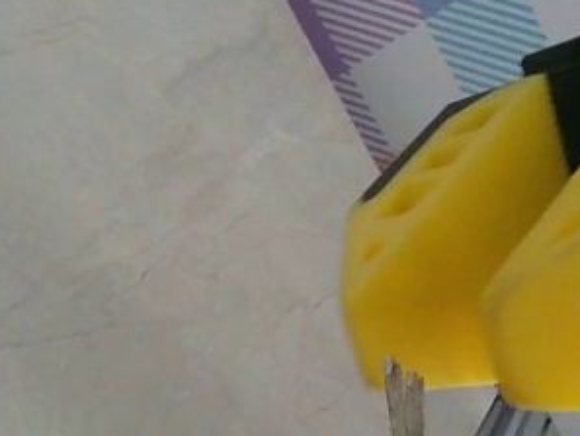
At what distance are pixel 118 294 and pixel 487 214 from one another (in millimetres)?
310

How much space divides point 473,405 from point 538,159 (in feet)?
1.778

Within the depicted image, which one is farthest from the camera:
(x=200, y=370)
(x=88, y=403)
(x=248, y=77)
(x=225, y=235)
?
(x=248, y=77)

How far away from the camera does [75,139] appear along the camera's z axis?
432 millimetres

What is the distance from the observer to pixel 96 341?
0.383m

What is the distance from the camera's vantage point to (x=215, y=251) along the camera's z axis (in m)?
0.475

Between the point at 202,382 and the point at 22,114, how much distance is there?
16.2 cm

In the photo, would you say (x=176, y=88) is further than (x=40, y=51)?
Yes

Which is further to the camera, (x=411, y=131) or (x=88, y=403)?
(x=411, y=131)

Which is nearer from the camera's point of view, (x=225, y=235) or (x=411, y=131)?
(x=225, y=235)

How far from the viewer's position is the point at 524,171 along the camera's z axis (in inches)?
5.06

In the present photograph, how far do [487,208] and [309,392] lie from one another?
0.378m

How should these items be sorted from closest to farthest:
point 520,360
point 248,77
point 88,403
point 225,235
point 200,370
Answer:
point 520,360 → point 88,403 → point 200,370 → point 225,235 → point 248,77

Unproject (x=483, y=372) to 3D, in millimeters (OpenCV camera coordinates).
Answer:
(30, 24, 115)

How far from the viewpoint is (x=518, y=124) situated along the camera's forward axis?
129 millimetres

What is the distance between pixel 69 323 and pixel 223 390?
0.096 metres

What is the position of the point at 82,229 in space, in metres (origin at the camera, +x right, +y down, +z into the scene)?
(-0.103, 0.007, 0.409)

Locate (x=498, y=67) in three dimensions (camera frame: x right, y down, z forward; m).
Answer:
(0.185, -0.133, 0.680)

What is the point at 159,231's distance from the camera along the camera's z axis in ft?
1.467

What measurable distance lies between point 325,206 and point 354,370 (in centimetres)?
13.1

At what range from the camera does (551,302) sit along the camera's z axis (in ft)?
0.260

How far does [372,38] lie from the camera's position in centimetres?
73.0

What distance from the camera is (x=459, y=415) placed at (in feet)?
1.996
